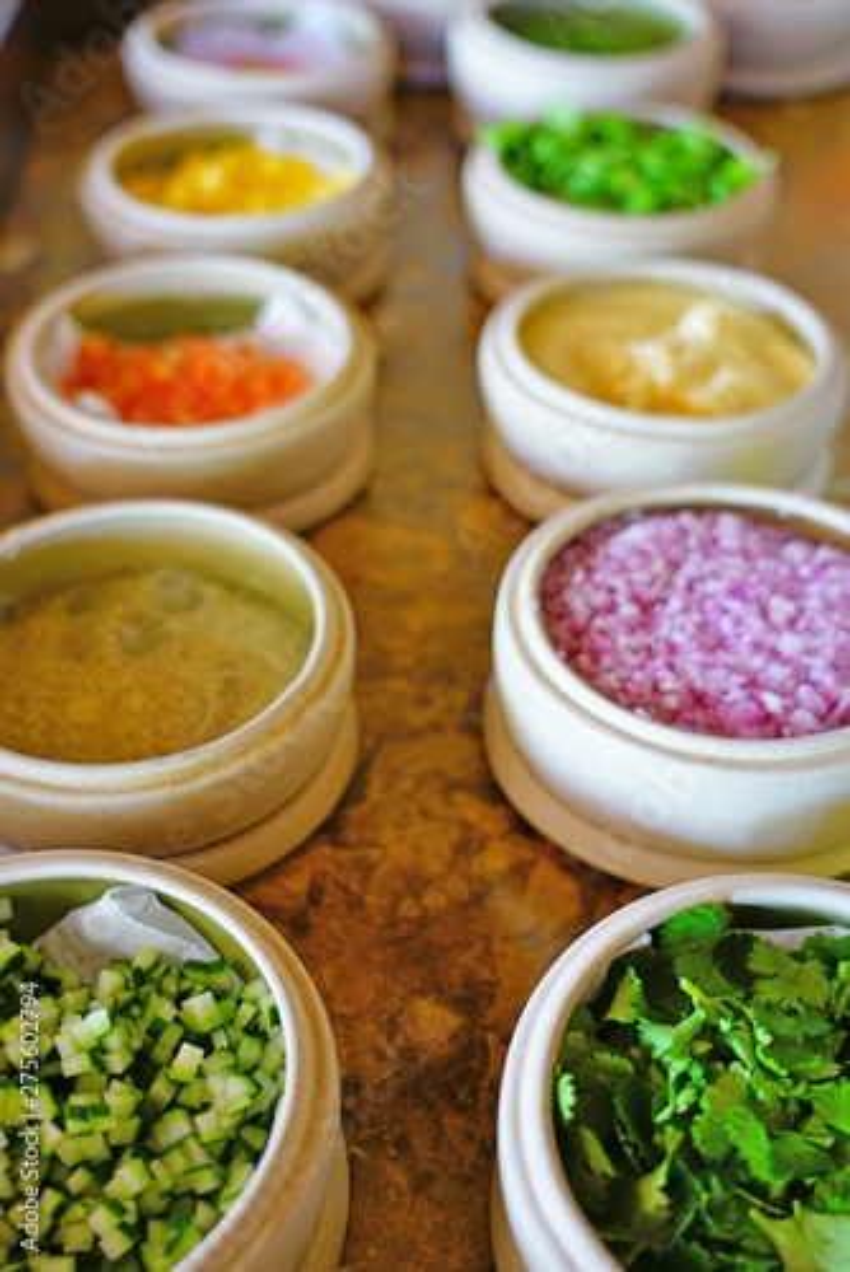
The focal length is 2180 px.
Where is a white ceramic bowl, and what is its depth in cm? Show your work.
Location: (609, 235)
Opposite edges: (469, 235), (777, 197)
Span in the image = √((777 - 469)² + (235 - 197)²) = 310 px
Actual span ≈ 12.0 cm
Distance from the camera = focal length · actual span / span in the image = 2180 · 12.0 / 310 = 84.4 cm
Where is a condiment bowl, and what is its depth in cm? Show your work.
Location: (271, 235)
Opposite edges: (82, 171), (395, 209)
Span in the image = √((395 - 82)² + (209 - 171)²) = 315 px
Actual span ≈ 12.5 cm
Distance from the camera = focal length · actual span / span in the image = 2180 · 12.5 / 315 = 86.5 cm
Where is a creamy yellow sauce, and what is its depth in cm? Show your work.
Location: (665, 349)
Opposite edges: (520, 331), (813, 370)
Span in the image = √((813 - 520)² + (370 - 331)²) = 296 px
Actual span ≈ 10.6 cm
Distance from the camera = focal length · actual span / span in the image = 2180 · 10.6 / 296 = 78.1 cm
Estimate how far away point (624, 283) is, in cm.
81.9
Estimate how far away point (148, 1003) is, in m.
0.597
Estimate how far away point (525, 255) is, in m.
0.850
